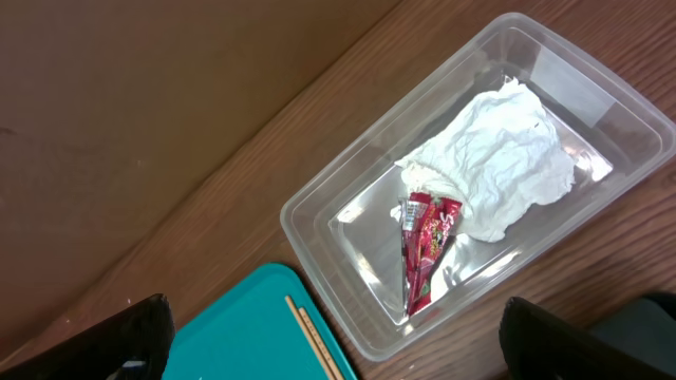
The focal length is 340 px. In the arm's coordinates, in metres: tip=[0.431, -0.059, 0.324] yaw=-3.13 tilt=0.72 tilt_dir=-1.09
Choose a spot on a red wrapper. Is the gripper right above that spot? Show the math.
Red wrapper: at (430, 215)
Where the gripper would land: (444, 272)
Error right in the picture: about -0.006 m
Error up in the picture: about 0.060 m
Picture right, in the arm's axes = (cos(yaw), sin(yaw)) = (cos(-3.13), sin(-3.13)) = (-1.000, -0.012)
Picture up, in the arm's axes = (-sin(yaw), cos(yaw)) = (0.012, -1.000)
Move = error right * picture right + error up * picture up = -0.006 * (-1.000, -0.012) + 0.060 * (0.012, -1.000) = (0.007, -0.060) m
Target = tip + move = (0.431, -0.059) + (0.007, -0.060) = (0.438, -0.119) m
Distance to move = sqrt(0.007^2 + (-0.060)^2) = 0.060 m
Lined up (within 0.02 m)? 0.060 >= 0.02, so no
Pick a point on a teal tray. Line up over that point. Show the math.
Teal tray: at (243, 342)
Where the gripper would land: (444, 272)
Error right in the picture: about -0.277 m
Error up in the picture: about -0.102 m
Picture right, in the arm's axes = (cos(yaw), sin(yaw)) = (cos(-3.13), sin(-3.13)) = (-1.000, -0.012)
Picture up, in the arm's axes = (-sin(yaw), cos(yaw)) = (0.012, -1.000)
Move = error right * picture right + error up * picture up = -0.277 * (-1.000, -0.012) + (-0.102) * (0.012, -1.000) = (0.276, 0.105) m
Target = tip + move = (0.431, -0.059) + (0.276, 0.105) = (0.707, 0.046) m
Distance to move = sqrt(0.276^2 + 0.105^2) = 0.295 m
Lined up before the move (within 0.02 m)? 0.295 >= 0.02, so no
